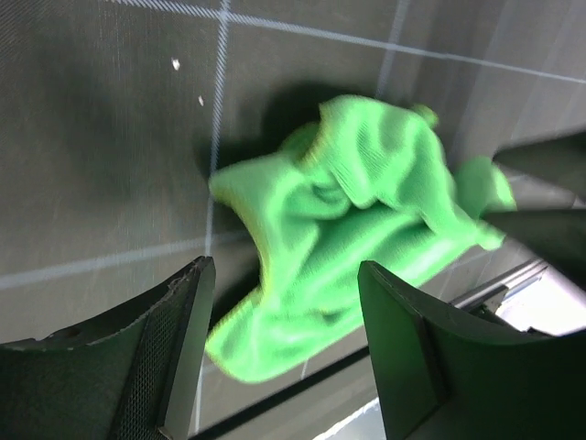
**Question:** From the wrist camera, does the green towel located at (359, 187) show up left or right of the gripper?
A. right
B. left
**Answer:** A

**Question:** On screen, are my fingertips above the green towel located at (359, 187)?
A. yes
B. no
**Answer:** B

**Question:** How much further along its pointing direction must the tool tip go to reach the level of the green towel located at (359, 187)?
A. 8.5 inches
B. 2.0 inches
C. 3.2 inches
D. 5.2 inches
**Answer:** B

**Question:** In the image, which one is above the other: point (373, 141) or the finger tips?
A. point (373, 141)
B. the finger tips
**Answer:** A

